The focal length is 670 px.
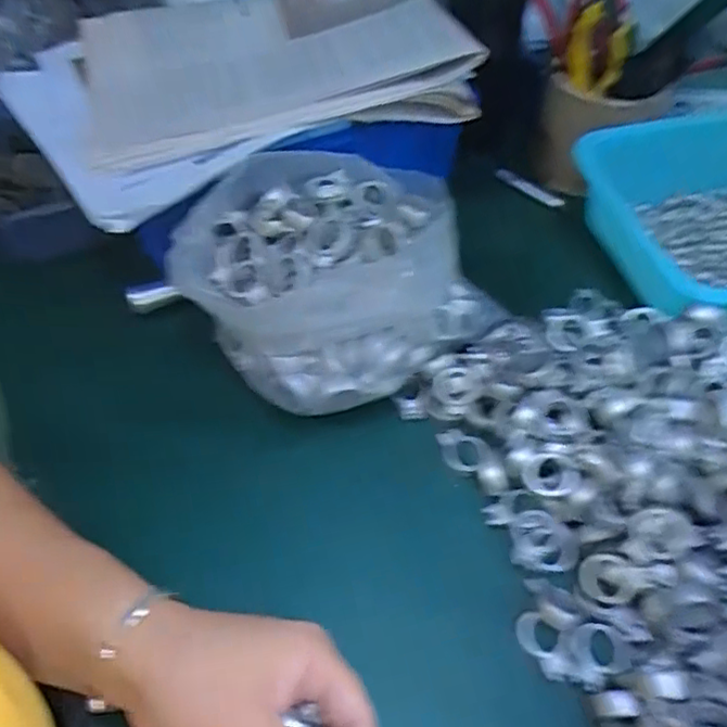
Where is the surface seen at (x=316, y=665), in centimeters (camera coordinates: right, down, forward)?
(-2.0, 12.8, 28.5)

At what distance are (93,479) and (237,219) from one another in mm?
237

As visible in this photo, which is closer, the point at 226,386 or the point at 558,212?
the point at 226,386

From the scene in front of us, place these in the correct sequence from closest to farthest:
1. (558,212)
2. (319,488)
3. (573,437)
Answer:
(573,437) → (319,488) → (558,212)

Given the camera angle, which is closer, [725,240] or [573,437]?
[573,437]

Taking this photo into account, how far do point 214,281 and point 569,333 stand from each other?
22.5cm

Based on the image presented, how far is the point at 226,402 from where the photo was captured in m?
0.49

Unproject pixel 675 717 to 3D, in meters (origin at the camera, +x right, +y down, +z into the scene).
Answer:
(0.144, 0.163, 0.311)

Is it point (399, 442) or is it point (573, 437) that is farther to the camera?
point (399, 442)

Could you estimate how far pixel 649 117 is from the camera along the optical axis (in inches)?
21.66

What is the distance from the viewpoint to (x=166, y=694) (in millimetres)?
272

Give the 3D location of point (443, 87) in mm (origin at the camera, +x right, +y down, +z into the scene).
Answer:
(60, -207, 505)

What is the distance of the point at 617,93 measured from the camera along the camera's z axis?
52.1cm

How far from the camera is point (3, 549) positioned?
1.015 feet

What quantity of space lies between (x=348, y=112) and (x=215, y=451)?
27.1 cm

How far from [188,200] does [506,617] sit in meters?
0.33

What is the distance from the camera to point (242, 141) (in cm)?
48.4

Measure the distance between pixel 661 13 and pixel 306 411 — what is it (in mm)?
462

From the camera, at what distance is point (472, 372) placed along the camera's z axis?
44.2 cm

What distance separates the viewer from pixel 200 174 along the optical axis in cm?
46.9

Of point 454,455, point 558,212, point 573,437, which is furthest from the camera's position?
point 558,212

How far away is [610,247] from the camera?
0.52 metres

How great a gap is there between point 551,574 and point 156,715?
0.716 feet
